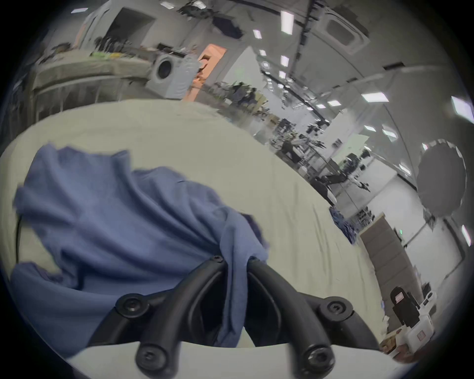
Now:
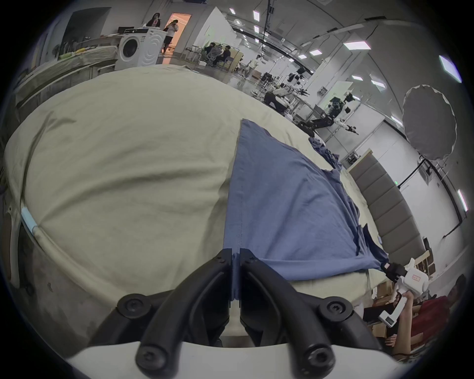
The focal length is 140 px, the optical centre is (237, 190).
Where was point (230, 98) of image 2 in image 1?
[263, 166]
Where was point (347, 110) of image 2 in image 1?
[362, 167]
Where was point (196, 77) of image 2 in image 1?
[227, 129]
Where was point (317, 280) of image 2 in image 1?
out of view
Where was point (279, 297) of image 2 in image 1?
on the gripper
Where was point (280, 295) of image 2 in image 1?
on the gripper
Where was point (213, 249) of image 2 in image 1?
out of view
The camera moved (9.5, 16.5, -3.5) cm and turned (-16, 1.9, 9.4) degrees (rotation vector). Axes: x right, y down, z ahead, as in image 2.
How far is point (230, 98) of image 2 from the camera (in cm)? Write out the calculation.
Same point in image 1: (263, 166)
Lens distortion: too large to triangulate
Depth by eye ≈ 58.2 cm
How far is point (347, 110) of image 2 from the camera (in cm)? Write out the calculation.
Same point in image 1: (362, 167)
Lens distortion: too large to triangulate
Depth by eye ≈ 173.9 cm
